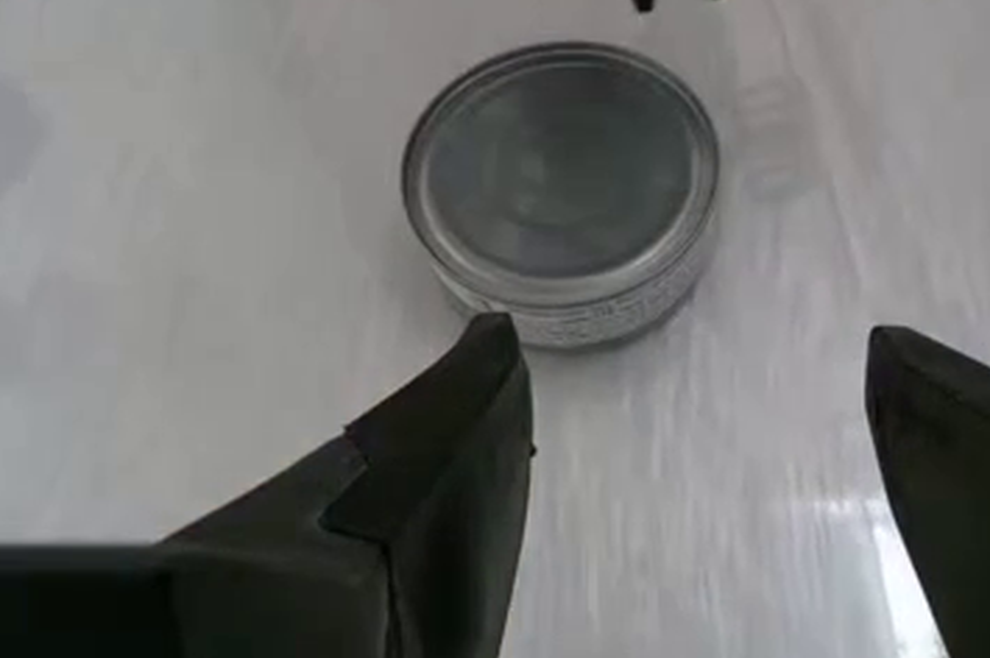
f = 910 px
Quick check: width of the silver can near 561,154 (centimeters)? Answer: ~8.2 centimeters
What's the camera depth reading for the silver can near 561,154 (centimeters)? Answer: ~25.0 centimeters
